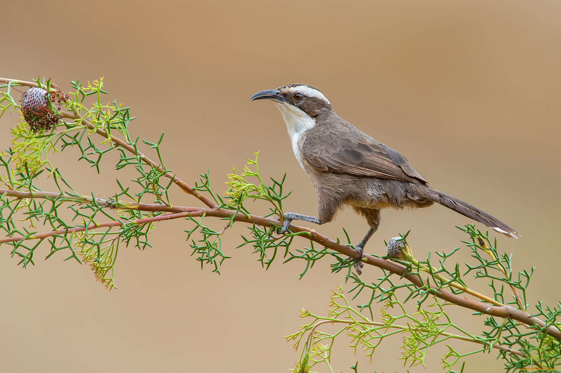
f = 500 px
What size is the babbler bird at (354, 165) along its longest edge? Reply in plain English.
My estimate is 7.5 inches.

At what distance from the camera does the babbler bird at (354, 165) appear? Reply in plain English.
12.5 inches or so.

